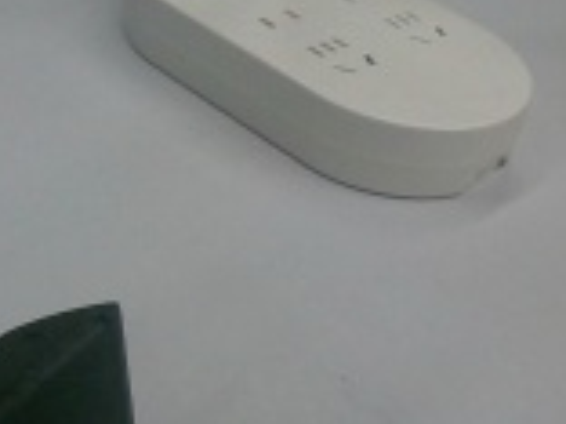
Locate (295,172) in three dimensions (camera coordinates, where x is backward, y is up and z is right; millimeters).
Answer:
(-281, 14, 6)

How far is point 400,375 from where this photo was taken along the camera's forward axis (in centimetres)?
21.2

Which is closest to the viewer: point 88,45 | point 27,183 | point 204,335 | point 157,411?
point 157,411

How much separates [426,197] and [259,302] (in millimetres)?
81

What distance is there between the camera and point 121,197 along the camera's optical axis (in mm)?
259

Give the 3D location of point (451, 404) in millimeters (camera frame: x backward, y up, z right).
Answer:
(-206, -52, 45)

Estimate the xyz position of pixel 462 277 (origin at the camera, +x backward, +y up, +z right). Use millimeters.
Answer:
(-247, -21, 58)

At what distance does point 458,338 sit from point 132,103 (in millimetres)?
151

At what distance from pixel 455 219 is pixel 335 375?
85 millimetres

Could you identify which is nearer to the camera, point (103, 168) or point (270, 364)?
point (270, 364)

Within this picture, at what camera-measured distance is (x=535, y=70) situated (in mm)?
366

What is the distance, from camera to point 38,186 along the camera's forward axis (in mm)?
260

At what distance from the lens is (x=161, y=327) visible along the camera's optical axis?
0.717 feet

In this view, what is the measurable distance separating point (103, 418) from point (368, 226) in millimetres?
186

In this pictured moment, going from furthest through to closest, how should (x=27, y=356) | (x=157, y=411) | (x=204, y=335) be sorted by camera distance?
(x=204, y=335) > (x=157, y=411) > (x=27, y=356)

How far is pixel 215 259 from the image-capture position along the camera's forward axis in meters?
0.242

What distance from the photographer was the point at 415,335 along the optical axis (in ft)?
0.737

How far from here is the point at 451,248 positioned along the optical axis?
0.843 ft

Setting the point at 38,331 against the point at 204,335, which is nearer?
the point at 38,331

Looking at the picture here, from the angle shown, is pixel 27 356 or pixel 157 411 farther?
pixel 157 411

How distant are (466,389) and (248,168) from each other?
4.43 inches

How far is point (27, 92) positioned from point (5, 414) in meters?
0.247

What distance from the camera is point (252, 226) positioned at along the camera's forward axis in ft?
0.838
